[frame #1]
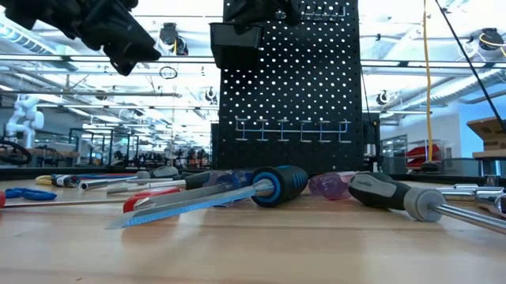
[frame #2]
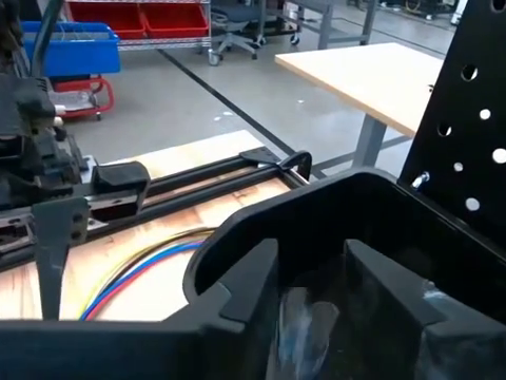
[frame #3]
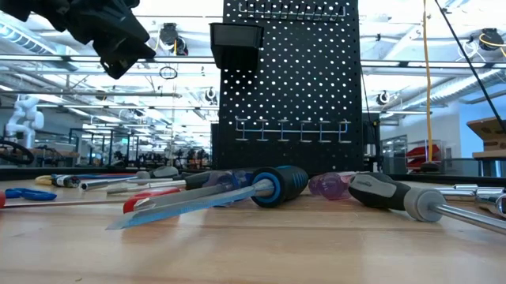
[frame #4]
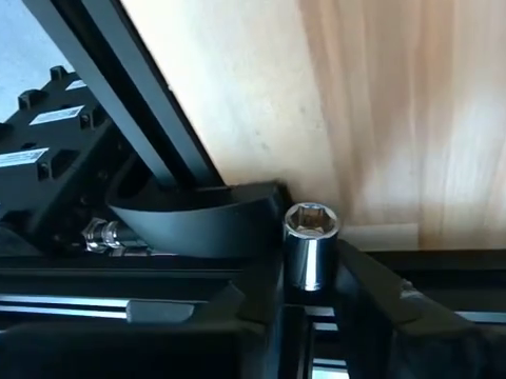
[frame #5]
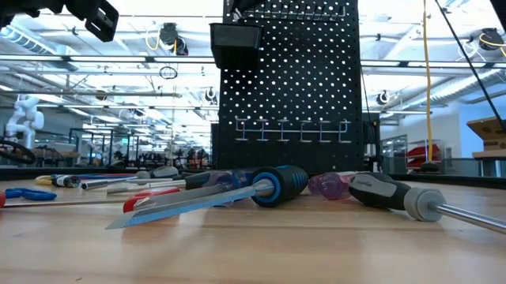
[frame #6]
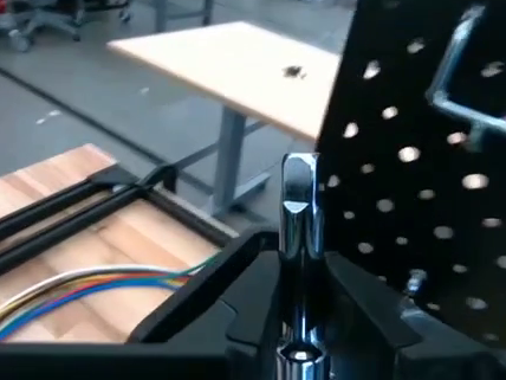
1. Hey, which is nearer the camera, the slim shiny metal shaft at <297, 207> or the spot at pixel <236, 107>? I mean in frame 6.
The slim shiny metal shaft at <297, 207>, by the look of it.
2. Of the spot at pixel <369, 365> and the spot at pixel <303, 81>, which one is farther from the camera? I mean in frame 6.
The spot at pixel <303, 81> is deeper.
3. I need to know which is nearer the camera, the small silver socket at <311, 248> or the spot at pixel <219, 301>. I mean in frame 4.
The closer one is the spot at pixel <219, 301>.
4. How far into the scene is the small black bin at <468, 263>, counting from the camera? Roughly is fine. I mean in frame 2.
About 0.14 m from the camera.
